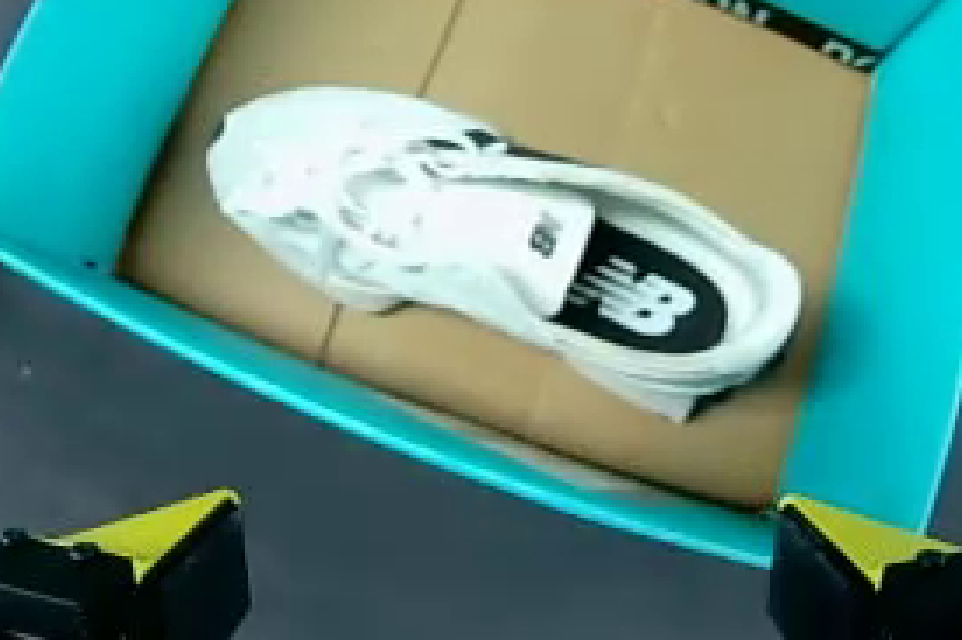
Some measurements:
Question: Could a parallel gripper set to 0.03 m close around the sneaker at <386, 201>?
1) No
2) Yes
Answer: 1

